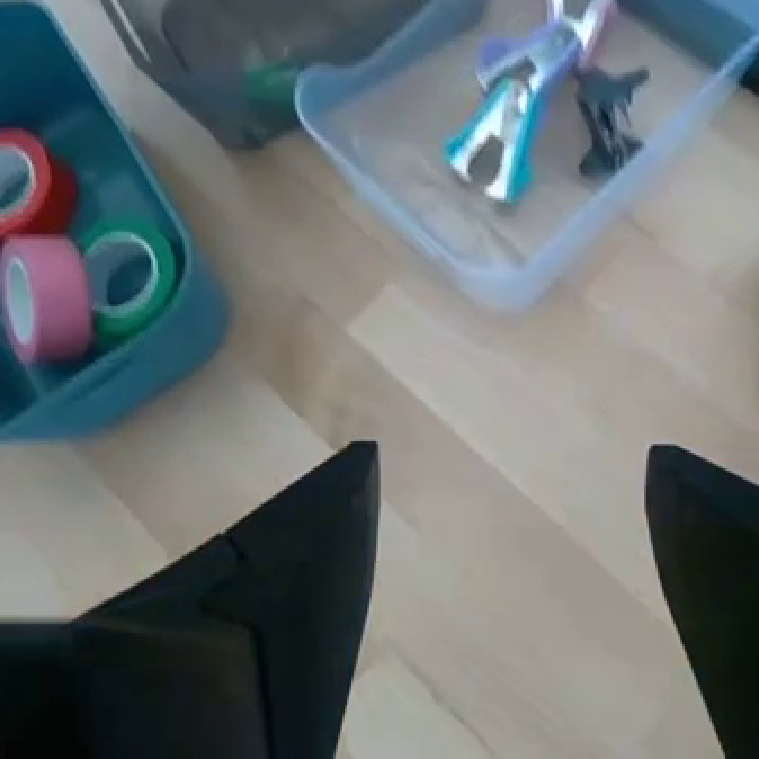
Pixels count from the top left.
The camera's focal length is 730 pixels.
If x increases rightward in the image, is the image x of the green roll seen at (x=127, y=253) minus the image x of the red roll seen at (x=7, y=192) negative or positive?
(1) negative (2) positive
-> (2)
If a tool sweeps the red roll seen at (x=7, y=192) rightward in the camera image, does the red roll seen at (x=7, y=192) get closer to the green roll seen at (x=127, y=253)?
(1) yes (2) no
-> (1)
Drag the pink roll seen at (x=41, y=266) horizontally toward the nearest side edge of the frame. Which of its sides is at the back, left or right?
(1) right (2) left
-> (1)
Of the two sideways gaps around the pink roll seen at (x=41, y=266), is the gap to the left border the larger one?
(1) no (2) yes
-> (1)
